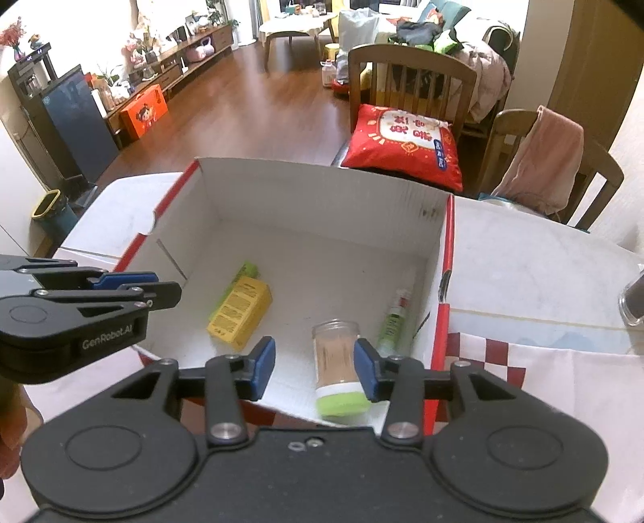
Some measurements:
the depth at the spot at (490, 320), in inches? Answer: Around 11.5 inches
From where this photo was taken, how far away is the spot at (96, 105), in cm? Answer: Around 152.6 centimetres
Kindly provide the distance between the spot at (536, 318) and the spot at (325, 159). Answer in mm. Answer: Around 1555 millimetres
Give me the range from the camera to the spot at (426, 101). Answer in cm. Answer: Around 127.3 centimetres
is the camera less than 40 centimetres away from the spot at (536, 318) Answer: Yes
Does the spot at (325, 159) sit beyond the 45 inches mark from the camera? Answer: Yes
